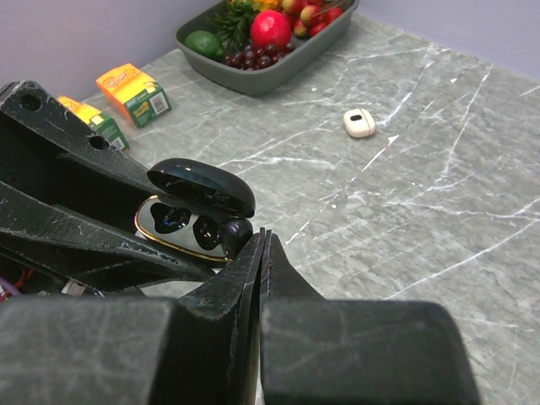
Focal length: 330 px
physical length of the lid: 4.9 centimeters
point-to-point distance the lid at (188,179)–the black charging case at (199,219): 2.1 centimeters
lens-to-lid distance: 14.8 centimeters
